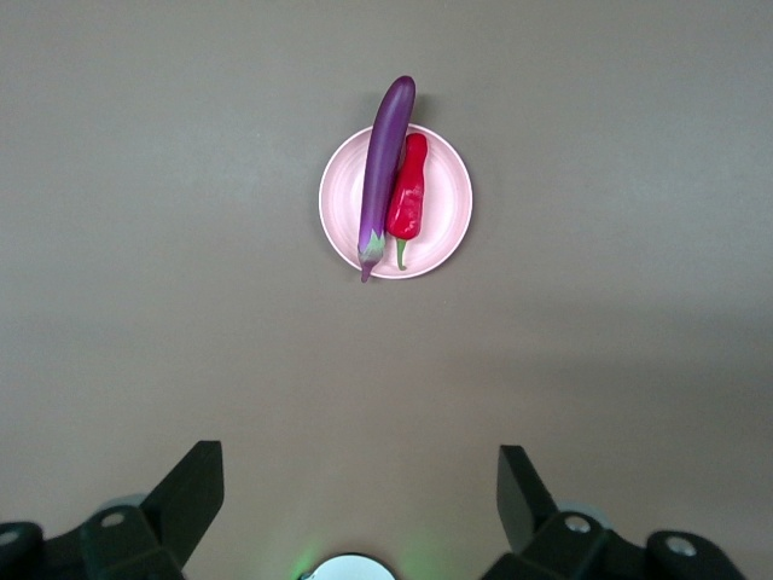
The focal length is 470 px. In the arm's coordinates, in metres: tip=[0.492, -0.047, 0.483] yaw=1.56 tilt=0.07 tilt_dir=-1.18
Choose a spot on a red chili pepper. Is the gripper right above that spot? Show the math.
Red chili pepper: pixel (404, 218)
Going straight down, the gripper lands at: (405, 299)
Gap right in the picture ≈ 0.002 m
Gap up in the picture ≈ 0.108 m
Picture right, in the arm's axes = (cos(yaw), sin(yaw)) = (cos(1.56), sin(1.56)) = (0.011, 1.000)
Picture up, in the arm's axes = (-sin(yaw), cos(yaw)) = (-1.000, 0.011)
Move = gap right * picture right + gap up * picture up = 0.002 * (0.011, 1.000) + 0.108 * (-1.000, 0.011) = (-0.108, 0.003) m
New position = tip + move = (0.492, -0.047) + (-0.108, 0.003) = (0.384, -0.044) m
Distance to move = sqrt((-0.108)^2 + 0.003^2) = 0.108 m
Lined up (within 0.02 m)? 0.108 >= 0.02, so no
